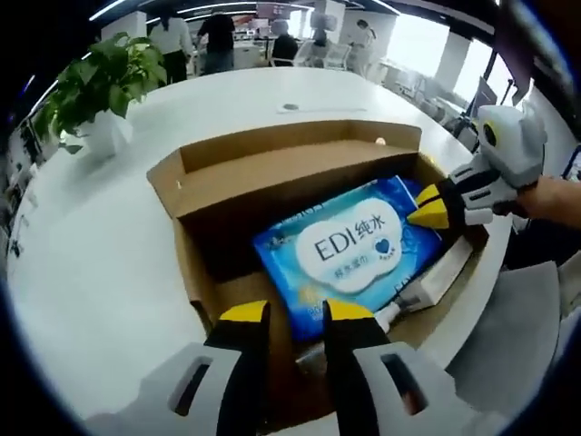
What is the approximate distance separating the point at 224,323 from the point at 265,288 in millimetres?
113

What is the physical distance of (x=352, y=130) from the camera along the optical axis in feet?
1.064

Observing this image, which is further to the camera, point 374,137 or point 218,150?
point 374,137

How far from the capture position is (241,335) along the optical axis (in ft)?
0.200

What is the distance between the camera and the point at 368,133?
0.297m

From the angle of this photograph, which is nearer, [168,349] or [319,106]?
[168,349]

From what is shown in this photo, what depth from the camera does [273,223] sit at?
0.172 m

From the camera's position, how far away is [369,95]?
2.055 feet

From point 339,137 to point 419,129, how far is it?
0.495 ft

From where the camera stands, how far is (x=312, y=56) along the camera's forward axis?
90.40 inches

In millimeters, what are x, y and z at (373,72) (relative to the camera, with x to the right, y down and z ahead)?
(1499, -2835, 2764)

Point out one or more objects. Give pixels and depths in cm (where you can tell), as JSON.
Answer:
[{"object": "white round table", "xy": [91, 255]}, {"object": "open cardboard shoe box", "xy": [272, 182], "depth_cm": 15.0}, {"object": "potted plant", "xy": [91, 91]}]

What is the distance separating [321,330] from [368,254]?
0.256 feet

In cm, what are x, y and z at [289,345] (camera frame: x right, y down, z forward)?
(-0.7, 11.6, 14.5)

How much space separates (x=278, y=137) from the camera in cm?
27.9

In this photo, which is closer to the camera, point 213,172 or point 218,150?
point 213,172

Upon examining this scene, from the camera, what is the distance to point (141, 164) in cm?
27.0

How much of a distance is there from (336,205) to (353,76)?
3.487 ft
